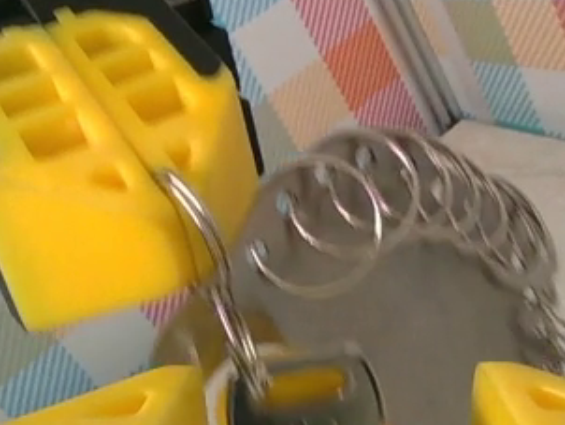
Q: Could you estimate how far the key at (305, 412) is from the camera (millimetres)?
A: Around 109 mm.
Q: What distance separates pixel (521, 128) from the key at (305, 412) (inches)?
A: I get 32.7 in.
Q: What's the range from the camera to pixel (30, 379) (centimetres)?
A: Close to 83.6 cm.
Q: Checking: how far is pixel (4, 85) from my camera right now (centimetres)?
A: Estimated at 13.2 cm.
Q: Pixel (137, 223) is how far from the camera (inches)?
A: About 4.4 in from the camera.
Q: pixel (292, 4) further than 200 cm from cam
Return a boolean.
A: False
